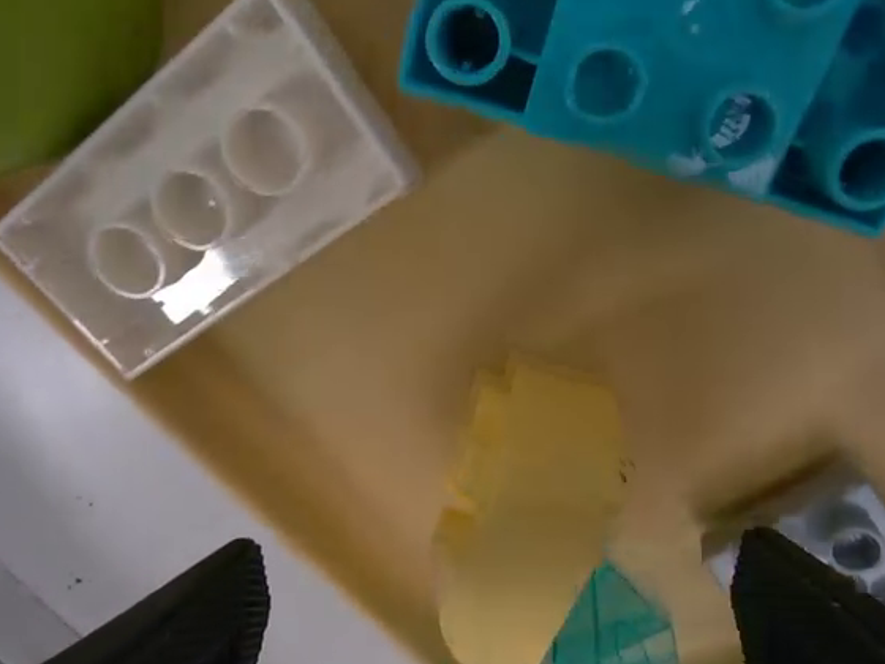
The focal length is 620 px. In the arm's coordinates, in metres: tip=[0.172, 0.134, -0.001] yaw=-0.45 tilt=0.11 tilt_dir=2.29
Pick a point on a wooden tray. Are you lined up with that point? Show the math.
Wooden tray: pixel (335, 358)
Where the gripper would land: (495, 549)
Offset right in the picture ≈ -0.035 m
Offset up in the picture ≈ 0.019 m
Picture right, in the arm's axes = (cos(yaw), sin(yaw)) = (cos(-0.45), sin(-0.45)) = (0.900, -0.435)
Picture up, in the arm's axes = (-sin(yaw), cos(yaw)) = (0.435, 0.900)
Move = offset right × picture right + offset up × picture up = -0.035 × (0.900, -0.435) + 0.019 × (0.435, 0.900) = (-0.023, 0.032) m
New position = tip + move = (0.172, 0.134) + (-0.023, 0.032) = (0.149, 0.166) m
Distance to move = √((-0.023)² + 0.032²) = 0.039 m
Lined up (within 0.02 m)? 0.039 ≥ 0.02, so no
